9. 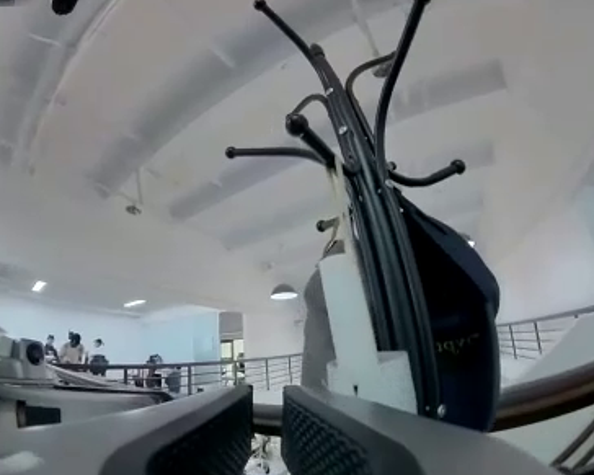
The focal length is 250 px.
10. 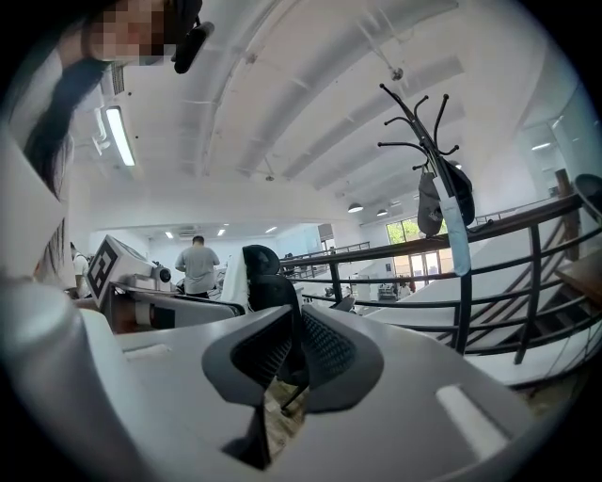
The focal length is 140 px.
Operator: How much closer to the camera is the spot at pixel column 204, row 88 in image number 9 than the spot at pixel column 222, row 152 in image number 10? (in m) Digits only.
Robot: 0.35
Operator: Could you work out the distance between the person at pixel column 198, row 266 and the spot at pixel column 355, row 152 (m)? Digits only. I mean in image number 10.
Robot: 4.44
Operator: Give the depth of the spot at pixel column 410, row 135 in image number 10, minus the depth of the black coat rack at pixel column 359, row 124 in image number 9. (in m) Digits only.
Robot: 2.23
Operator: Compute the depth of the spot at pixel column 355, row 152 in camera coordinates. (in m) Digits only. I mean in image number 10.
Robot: 3.47
